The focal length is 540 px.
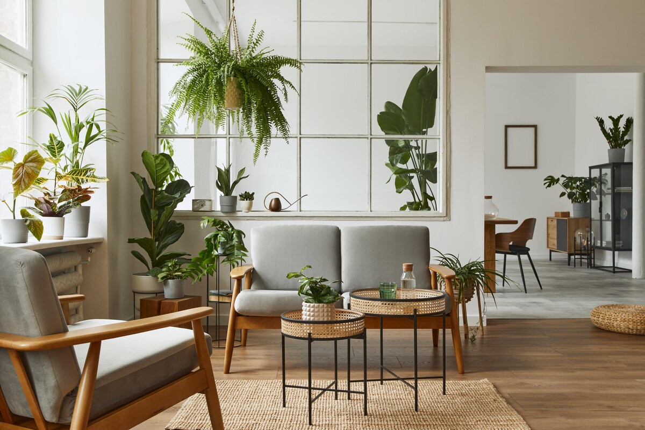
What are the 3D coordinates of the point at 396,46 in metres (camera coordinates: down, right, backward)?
(-1.43, 0.63, -4.61)

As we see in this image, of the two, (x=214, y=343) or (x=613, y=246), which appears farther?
(x=613, y=246)

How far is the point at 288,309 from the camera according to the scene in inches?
123

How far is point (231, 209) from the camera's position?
14.6 ft

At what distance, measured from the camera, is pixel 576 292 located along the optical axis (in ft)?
20.1

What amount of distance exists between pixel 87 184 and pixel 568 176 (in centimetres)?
881

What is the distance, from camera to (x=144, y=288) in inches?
157

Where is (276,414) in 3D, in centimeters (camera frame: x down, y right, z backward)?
(91, -21, -249)

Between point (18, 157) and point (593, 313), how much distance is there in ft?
14.5

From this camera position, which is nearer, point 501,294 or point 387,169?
point 387,169

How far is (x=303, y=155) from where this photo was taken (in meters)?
4.57

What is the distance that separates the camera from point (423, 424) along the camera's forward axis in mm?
2369

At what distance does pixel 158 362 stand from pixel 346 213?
2.83 meters

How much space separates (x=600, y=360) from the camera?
340 centimetres

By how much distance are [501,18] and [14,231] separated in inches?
153

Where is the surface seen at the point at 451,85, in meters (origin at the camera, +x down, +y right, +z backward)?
(-1.07, 1.06, -4.49)

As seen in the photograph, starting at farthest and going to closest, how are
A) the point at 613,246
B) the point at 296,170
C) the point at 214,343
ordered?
the point at 613,246, the point at 296,170, the point at 214,343

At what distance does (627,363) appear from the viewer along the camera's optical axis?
132 inches

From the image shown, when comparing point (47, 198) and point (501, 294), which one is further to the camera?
point (501, 294)

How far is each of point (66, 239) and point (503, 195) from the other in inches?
332

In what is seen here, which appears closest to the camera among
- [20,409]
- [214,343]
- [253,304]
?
[20,409]

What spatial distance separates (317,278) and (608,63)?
3388 mm

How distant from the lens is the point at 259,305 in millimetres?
3152
